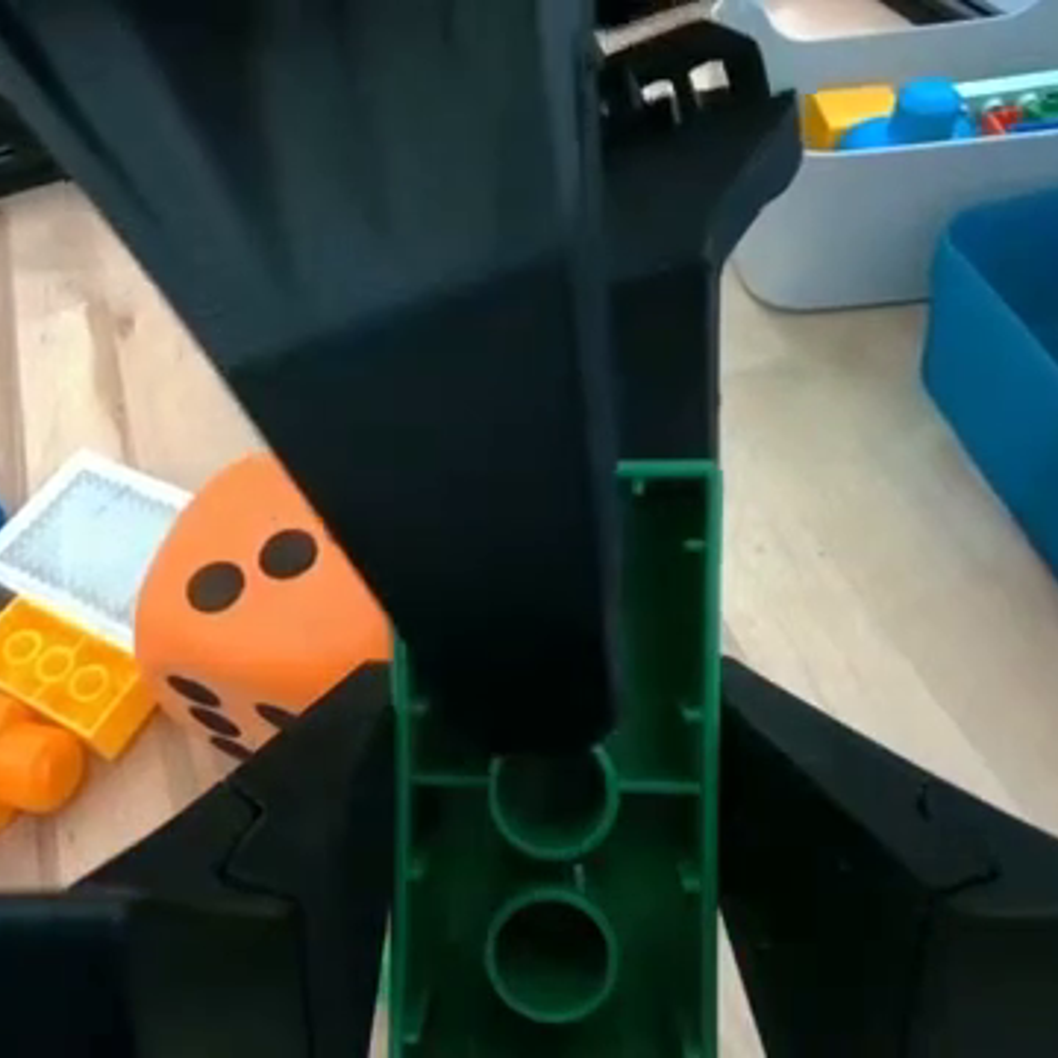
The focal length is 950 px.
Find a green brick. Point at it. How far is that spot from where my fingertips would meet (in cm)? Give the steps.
Where the fingertips would meet: pixel (537, 695), depth ~ 10.9 cm
Green brick: pixel (553, 847), depth ~ 8.4 cm
Ahead = object depth - fingertip depth = 8.4 - 10.9 = -2.5 cm
Right of the fingertips ~ -0.1 cm
Down from the fingertips ~ 0.9 cm
Total distance = sqrt(ahead**2 + right**2 + down**2) = sqrt((-2.5)**2 + (-0.1)**2 + 0.9**2) = 2.7 cm
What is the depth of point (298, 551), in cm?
26.6
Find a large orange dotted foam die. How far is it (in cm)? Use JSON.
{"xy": [260, 621], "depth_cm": 25.3}
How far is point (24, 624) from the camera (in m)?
0.333
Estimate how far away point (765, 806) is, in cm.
7.9
